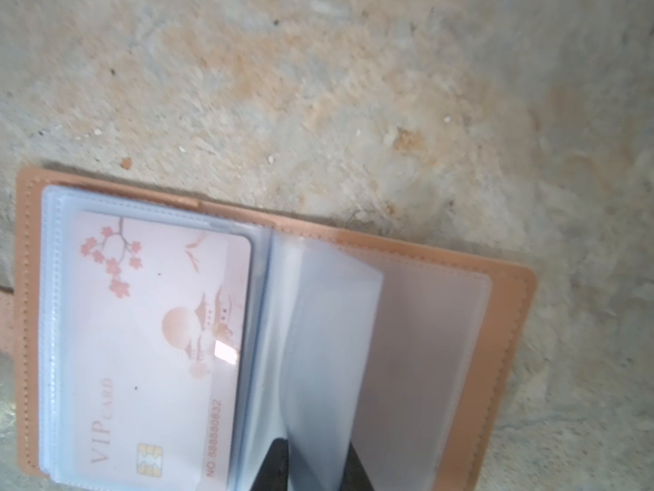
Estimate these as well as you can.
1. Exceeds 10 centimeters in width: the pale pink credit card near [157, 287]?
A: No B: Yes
A
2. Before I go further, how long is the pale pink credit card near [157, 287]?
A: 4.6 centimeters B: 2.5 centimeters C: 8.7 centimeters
C
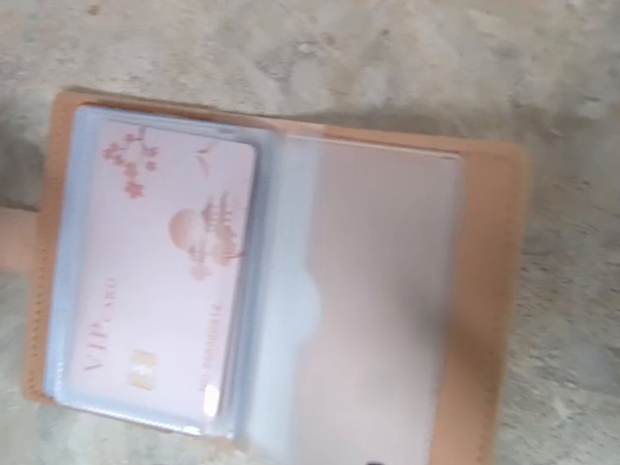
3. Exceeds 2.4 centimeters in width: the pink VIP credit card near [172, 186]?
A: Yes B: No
A
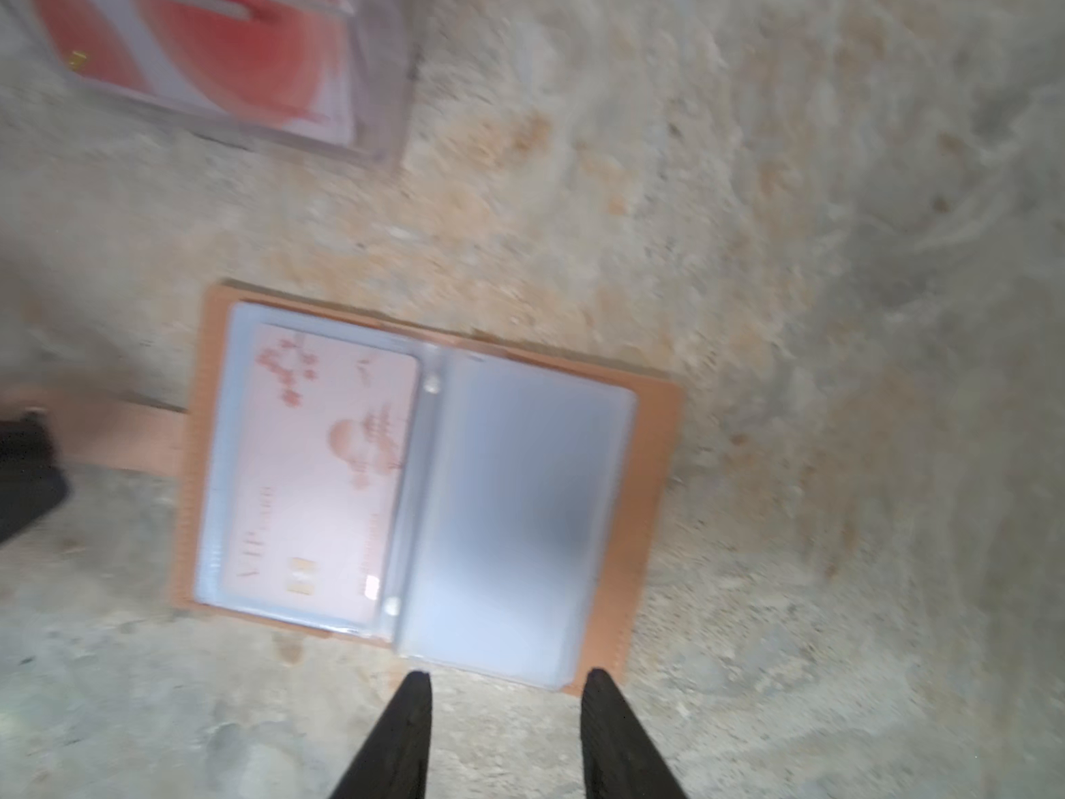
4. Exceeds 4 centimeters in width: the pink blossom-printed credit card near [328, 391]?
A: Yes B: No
A
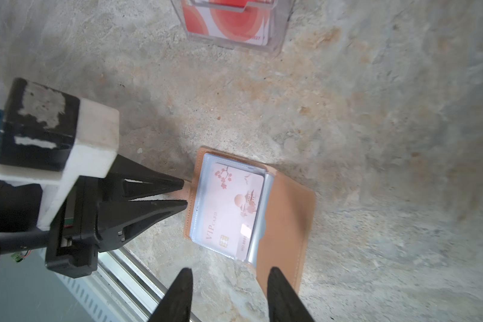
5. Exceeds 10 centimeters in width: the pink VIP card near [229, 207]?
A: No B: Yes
A
